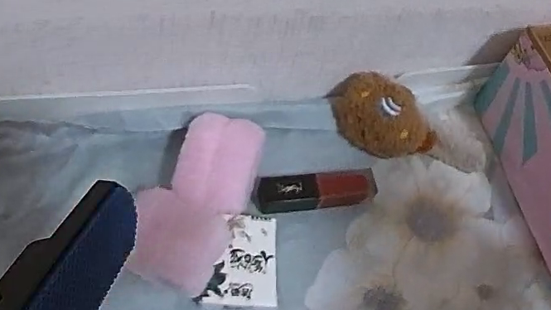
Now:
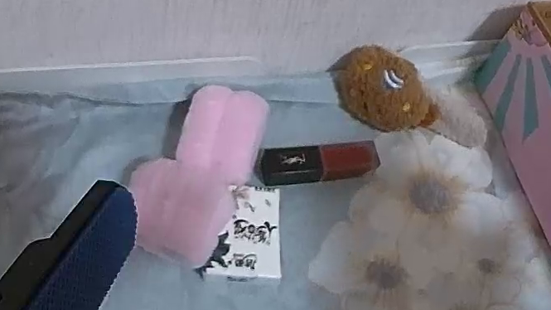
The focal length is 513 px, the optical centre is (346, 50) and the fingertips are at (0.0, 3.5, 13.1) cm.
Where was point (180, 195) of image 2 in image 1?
[175, 225]
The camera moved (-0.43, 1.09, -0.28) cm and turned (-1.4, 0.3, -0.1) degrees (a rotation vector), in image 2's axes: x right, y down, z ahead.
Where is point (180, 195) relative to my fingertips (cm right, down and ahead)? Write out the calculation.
Same point in image 1: (175, 225)
Lens distortion: too large to triangulate
Depth ~ 28.3 cm
Right of the camera ~ -9.8 cm
Down from the camera ~ 8.5 cm
Offset = (right, down, depth) - fingertips = (-9.8, 8.5, 28.3) - (0.0, 3.5, 13.1) = (-9.8, 5.0, 15.2) cm
Between the fingers? no
